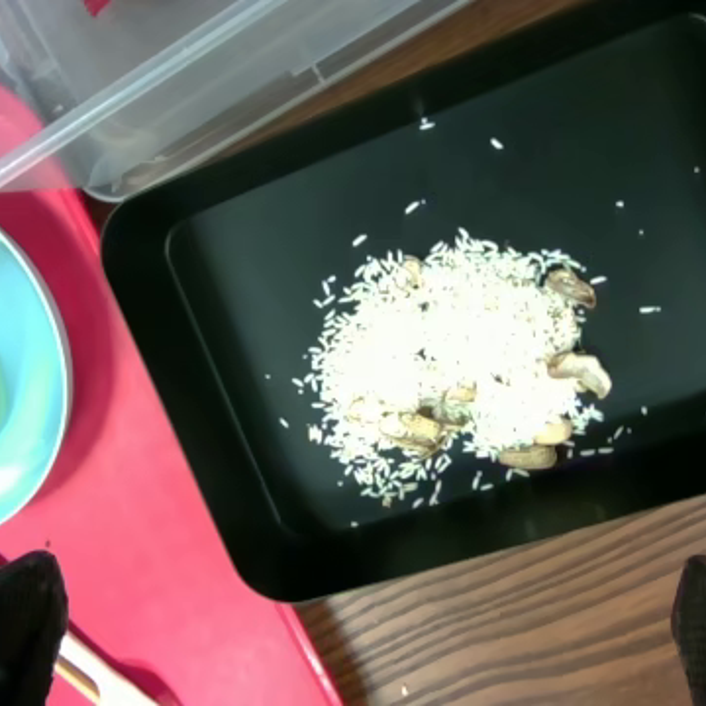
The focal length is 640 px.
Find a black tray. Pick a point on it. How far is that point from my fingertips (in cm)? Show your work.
Where the fingertips would meet: at (367, 585), depth ~ 9.5 cm
Black tray: at (652, 99), depth ~ 25.2 cm
Ahead = object depth - fingertip depth = 25.2 - 9.5 = 15.7 cm
Right of the fingertips ~ 11.3 cm
Down from the fingertips ~ -13.5 cm
Distance = sqrt(ahead**2 + right**2 + down**2) = sqrt(15.7**2 + 11.3**2 + (-13.5)**2) = 23.6 cm
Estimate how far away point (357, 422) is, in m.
0.295
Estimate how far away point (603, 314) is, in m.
0.272
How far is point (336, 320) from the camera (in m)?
0.288
